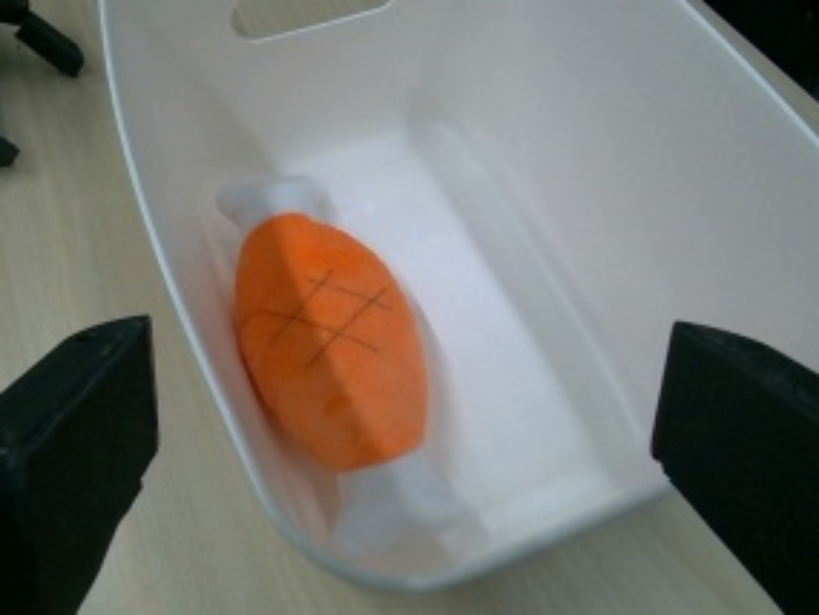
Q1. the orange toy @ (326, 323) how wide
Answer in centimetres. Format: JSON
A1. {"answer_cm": 8}

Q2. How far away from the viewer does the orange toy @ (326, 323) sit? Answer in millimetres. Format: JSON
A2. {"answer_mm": 270}

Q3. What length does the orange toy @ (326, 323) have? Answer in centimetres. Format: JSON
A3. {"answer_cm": 12}

